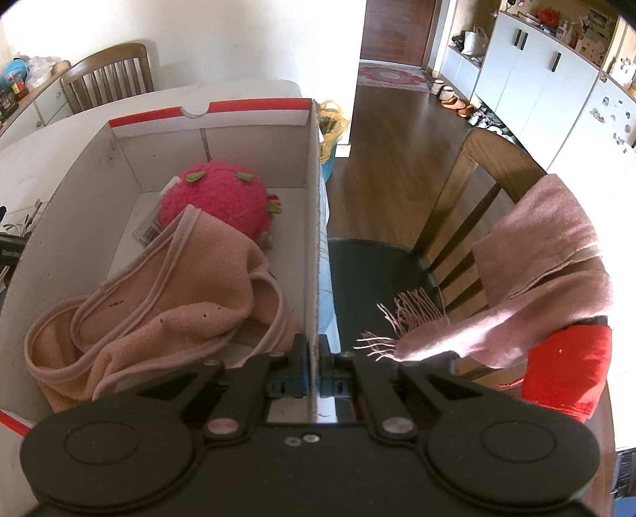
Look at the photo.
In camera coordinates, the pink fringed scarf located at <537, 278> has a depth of 13.7 inches.
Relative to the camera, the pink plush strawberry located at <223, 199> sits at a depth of 9.3 inches.
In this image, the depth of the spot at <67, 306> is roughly 7.4 inches.
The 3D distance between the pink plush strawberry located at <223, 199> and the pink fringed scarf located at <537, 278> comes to 16.8 inches.
